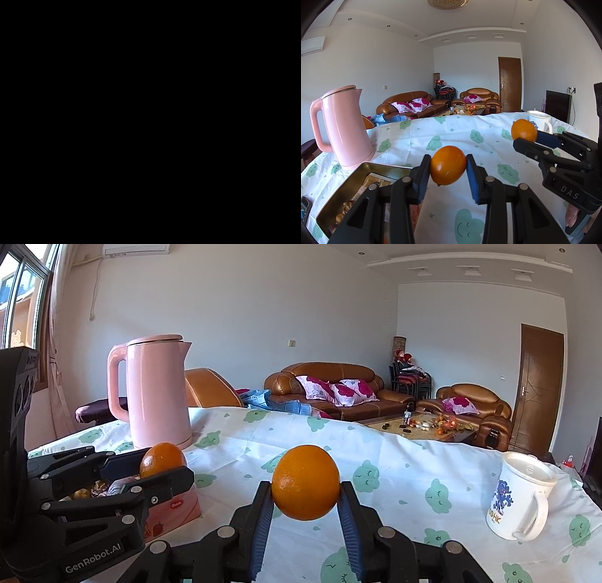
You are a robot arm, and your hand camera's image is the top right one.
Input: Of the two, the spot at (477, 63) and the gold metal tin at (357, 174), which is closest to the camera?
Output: The gold metal tin at (357, 174)
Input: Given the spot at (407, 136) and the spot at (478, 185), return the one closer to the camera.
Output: The spot at (478, 185)
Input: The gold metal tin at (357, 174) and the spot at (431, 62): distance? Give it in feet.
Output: About 16 ft
